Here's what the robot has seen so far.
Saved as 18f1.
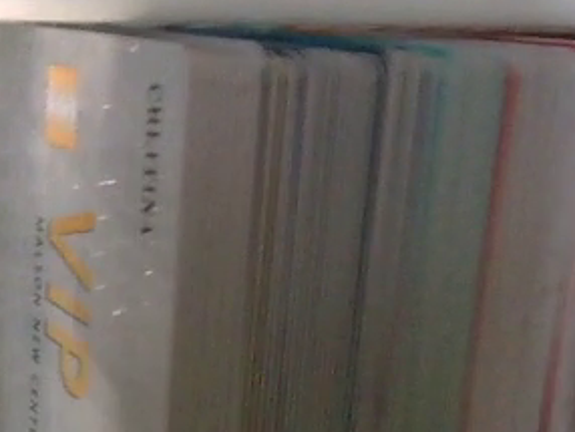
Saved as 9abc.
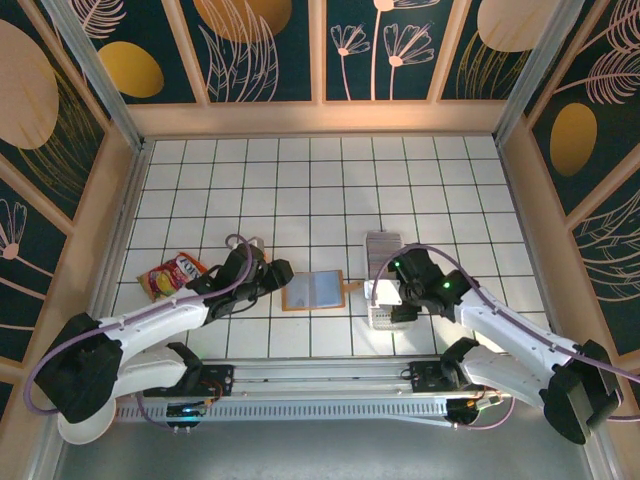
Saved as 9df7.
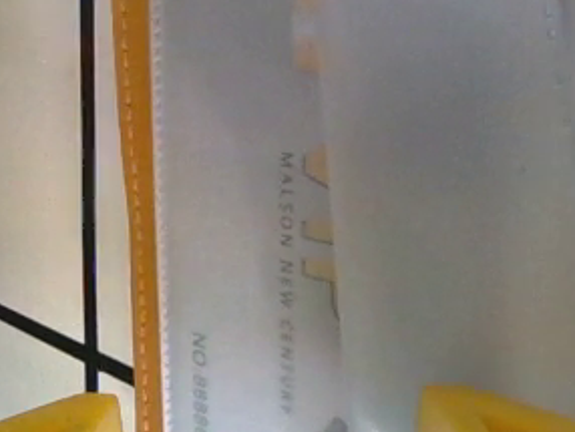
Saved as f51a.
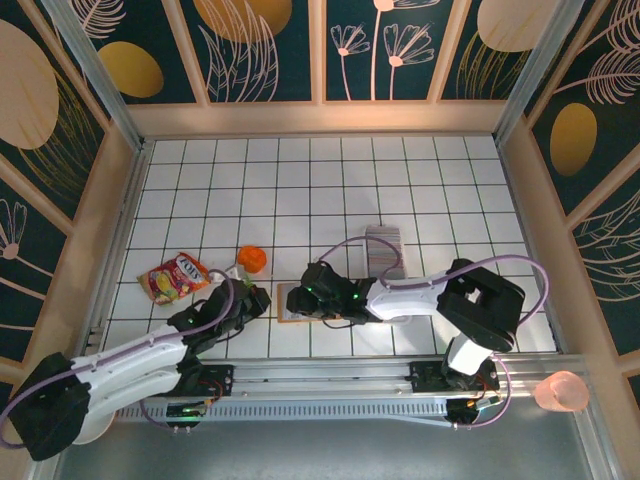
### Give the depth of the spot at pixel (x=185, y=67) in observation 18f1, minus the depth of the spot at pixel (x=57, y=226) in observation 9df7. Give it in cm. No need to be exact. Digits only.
-8

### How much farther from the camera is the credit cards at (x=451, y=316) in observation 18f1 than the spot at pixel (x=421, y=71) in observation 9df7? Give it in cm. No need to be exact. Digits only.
2

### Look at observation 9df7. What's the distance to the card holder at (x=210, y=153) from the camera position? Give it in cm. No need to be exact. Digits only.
12

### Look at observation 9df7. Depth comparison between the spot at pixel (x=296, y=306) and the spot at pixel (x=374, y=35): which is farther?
spot at pixel (x=296, y=306)

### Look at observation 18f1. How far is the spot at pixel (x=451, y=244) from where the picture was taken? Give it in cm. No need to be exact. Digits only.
10

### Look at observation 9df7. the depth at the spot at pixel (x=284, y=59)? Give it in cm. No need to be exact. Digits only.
10

